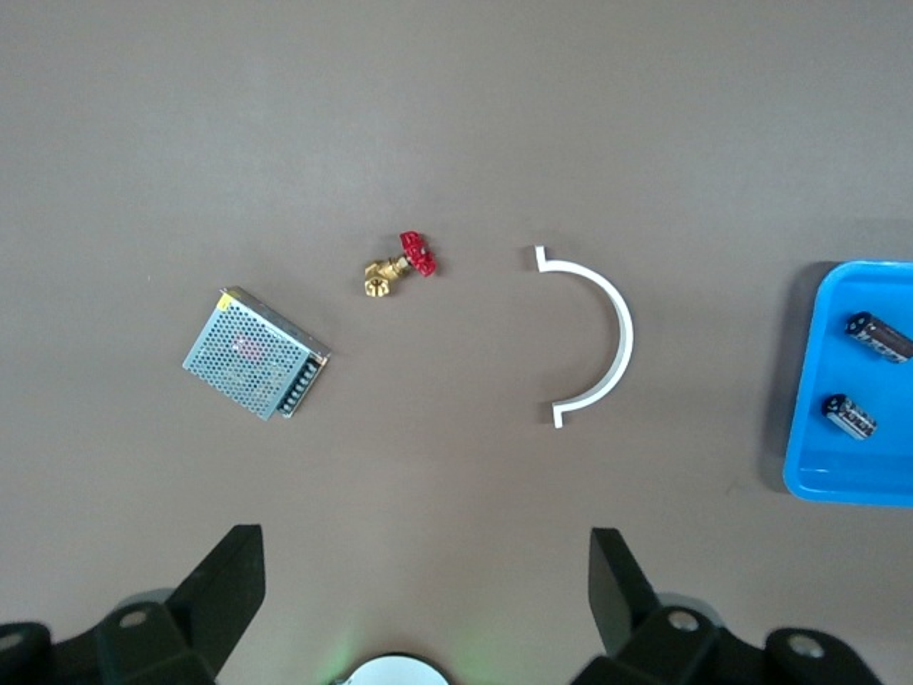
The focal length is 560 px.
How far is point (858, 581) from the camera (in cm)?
65.9
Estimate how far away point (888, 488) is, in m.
0.608
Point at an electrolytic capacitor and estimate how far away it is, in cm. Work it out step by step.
Location: (838, 407)
Edge pixels: (826, 398), (870, 434)
Size in the image = sqrt((870 - 826)^2 + (434 - 398)^2) = 57 px
True size: about 5.9 cm
Depth = focal length * true size / size in the image = 560 * 5.9 / 57 = 58.0 cm
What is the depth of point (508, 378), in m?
0.623
